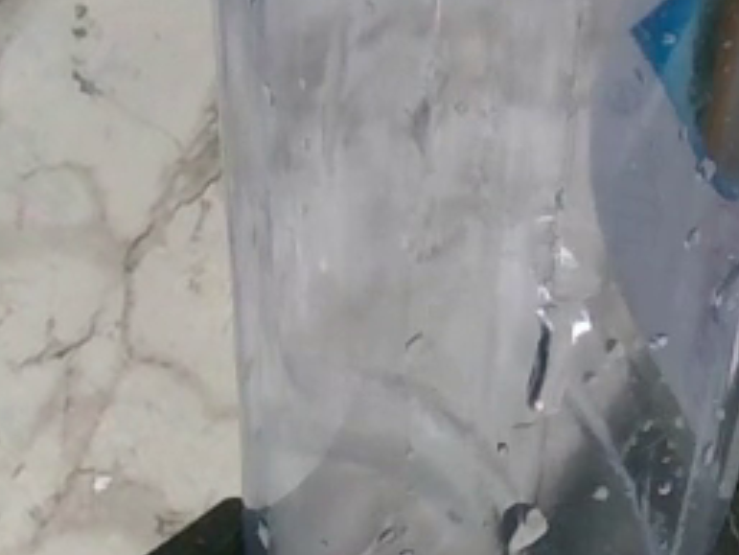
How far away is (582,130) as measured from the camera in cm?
9.0

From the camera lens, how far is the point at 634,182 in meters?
0.092

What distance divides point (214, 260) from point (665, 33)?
374mm

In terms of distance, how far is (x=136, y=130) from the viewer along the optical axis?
443mm

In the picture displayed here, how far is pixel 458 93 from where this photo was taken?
9.0 cm

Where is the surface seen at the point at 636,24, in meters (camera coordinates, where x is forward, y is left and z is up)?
(0.087, -0.019, 0.018)

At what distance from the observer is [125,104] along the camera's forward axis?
0.443 m

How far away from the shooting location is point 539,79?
0.089m

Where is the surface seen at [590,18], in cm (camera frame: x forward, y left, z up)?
(8.7, -1.6, 1.8)

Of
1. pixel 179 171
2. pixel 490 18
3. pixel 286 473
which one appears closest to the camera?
pixel 490 18

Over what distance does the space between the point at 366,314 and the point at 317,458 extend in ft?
0.053

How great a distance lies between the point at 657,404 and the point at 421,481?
2.1 cm

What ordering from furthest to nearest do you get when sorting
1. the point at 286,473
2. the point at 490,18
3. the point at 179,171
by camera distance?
the point at 179,171
the point at 286,473
the point at 490,18

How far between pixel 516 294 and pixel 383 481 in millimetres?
22

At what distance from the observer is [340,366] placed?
103 millimetres

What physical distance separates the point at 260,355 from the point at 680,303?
37mm

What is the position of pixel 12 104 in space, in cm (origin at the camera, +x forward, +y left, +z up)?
(42.0, 11.1, 5.4)

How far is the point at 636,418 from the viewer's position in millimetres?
102

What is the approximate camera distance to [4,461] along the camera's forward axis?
0.403 metres

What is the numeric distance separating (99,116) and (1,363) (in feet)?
0.293

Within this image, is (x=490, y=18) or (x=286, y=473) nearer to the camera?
(x=490, y=18)

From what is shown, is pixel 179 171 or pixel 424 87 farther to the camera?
pixel 179 171
